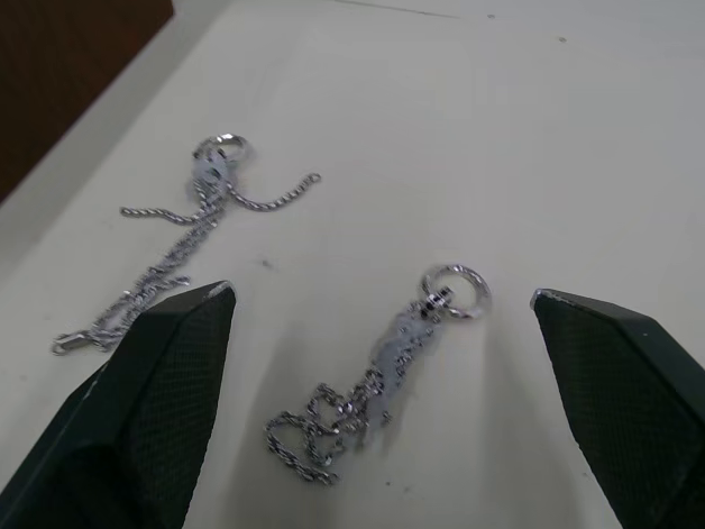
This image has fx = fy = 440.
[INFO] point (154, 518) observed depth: 2.5 inches
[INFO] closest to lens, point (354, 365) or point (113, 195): point (354, 365)
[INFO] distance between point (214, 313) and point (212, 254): 2.1 inches
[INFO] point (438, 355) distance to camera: 4.7 inches
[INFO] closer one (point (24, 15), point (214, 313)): point (214, 313)
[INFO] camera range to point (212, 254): 5.5 inches
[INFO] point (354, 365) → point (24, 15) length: 6.2 inches
